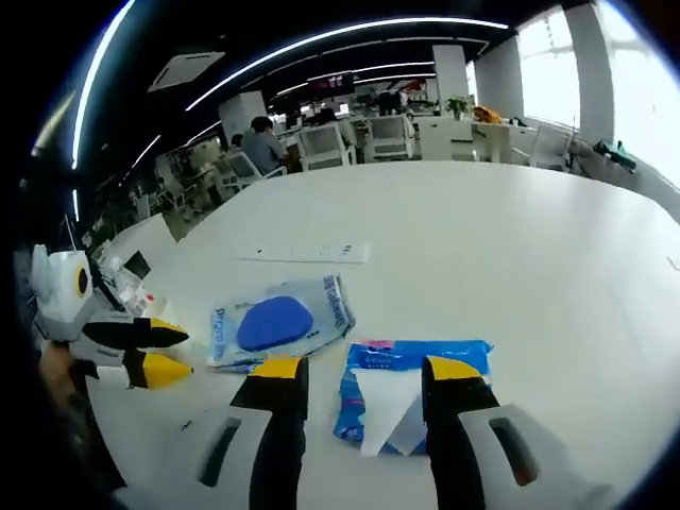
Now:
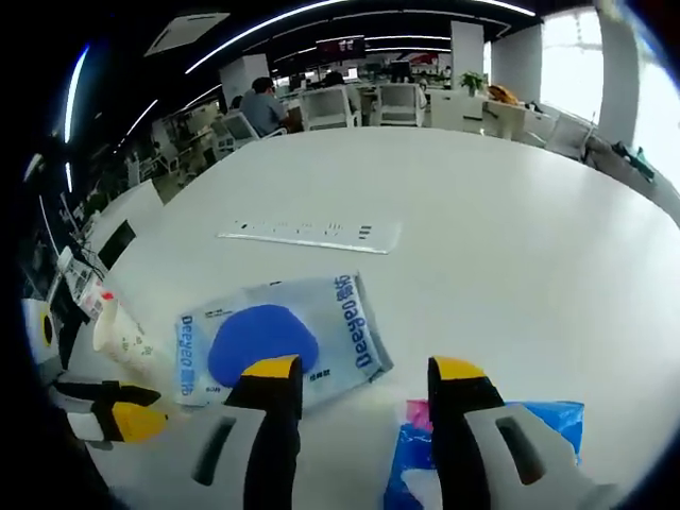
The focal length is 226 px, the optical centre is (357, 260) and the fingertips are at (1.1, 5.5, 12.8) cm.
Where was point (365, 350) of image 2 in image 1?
[340, 316]
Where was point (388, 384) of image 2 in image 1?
[356, 338]
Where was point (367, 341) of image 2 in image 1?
[341, 310]
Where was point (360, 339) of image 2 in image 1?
[337, 310]
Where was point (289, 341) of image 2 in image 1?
[294, 318]
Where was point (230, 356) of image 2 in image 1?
[253, 331]
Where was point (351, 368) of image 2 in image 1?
[332, 328]
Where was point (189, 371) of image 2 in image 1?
[221, 345]
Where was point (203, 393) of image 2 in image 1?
[232, 356]
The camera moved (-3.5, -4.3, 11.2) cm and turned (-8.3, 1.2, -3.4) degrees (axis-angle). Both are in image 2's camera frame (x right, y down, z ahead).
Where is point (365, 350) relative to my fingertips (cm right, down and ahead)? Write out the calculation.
Same point in image 1: (340, 316)
Lens distortion: small
Without the rotation = (340, 316) rotated by (8.3, -1.2, 3.4) degrees = (333, 281)
Disparity in y = 281 - 350 = -69 px
Pixels from centre = 281 - 260 = 21 px
Depth = (focal length * move down - pixels from centre * move ahead) / disparity = (226 * (-4.3) - 21 * 11.2) / (-69) = (-971.8 - 235.2) / (-69) = -1207 / (-69) = 17.5 cm
Right of the camera: about 0.6 cm
Down from the camera: about 7.4 cm
From the fingertips = (right, down, depth) - fingertips = (0.6, 7.4, 17.5) - (1.1, 5.5, 12.8) = (-0.5, 1.9, 4.7) cm
Between the fingers? no
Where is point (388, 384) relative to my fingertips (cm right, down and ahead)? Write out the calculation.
Same point in image 1: (356, 338)
Lens distortion: too large to triangulate
Depth: about 16.0 cm
Right of the camera: about 2.4 cm
Down from the camera: about 9.9 cm
From the fingertips = (right, down, depth) - fingertips = (2.4, 9.9, 16.0) - (1.1, 5.5, 12.8) = (1.3, 4.4, 3.2) cm
Between the fingers? no
